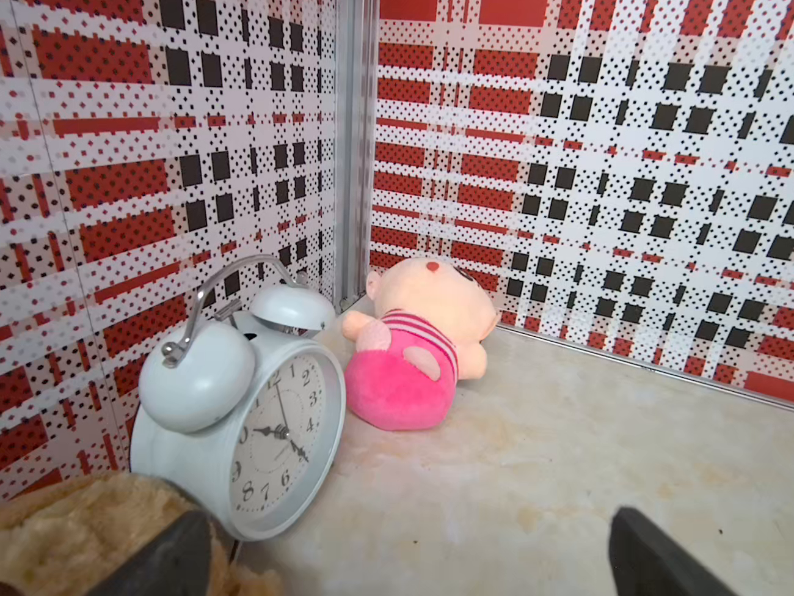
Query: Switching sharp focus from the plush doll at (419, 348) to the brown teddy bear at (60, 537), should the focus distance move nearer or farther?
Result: nearer
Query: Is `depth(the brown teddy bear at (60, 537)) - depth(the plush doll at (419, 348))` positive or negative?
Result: negative
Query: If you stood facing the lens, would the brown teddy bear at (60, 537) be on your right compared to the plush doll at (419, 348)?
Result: yes
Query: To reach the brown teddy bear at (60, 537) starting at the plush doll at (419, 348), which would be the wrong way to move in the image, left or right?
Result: right
